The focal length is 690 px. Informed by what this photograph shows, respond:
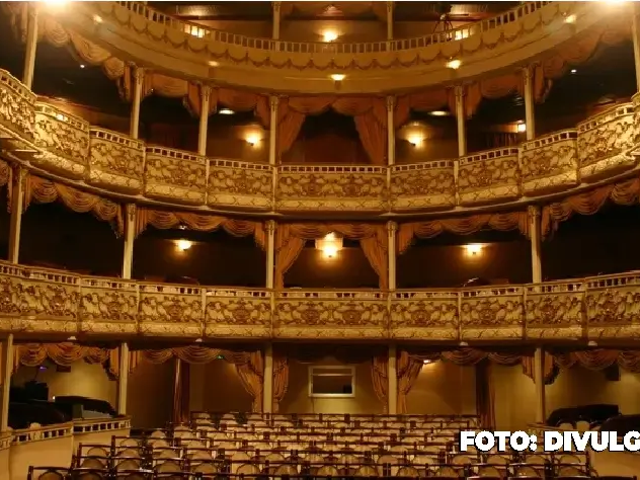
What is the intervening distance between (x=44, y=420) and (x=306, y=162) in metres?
12.2

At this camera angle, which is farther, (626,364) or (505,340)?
(505,340)

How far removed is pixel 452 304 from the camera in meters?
20.2

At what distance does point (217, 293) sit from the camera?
20231 mm

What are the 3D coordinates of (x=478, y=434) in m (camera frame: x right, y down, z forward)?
(3.46, 4.25, 15.05)

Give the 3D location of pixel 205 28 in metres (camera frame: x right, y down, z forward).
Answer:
(-3.70, -6.80, 22.05)

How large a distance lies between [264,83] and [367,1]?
5.21 meters

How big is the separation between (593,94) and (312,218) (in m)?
9.98

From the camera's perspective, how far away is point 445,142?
2494 centimetres

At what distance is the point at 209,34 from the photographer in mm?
22392

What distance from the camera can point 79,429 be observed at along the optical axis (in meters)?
17.3

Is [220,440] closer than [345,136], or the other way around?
[220,440]

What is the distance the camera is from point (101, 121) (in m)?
23.4

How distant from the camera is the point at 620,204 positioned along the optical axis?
685 inches

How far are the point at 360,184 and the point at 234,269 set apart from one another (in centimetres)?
580

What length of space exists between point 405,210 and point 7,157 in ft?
38.0

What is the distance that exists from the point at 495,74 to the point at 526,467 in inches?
526

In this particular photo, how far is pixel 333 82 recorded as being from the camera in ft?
74.4

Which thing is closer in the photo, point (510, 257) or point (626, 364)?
point (626, 364)

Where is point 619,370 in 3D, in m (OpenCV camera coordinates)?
(9.27, 4.03, 21.45)

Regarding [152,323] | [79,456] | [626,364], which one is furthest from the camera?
[152,323]

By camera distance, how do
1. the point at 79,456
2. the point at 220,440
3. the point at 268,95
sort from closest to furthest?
1. the point at 79,456
2. the point at 220,440
3. the point at 268,95

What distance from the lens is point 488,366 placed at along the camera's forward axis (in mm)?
22712
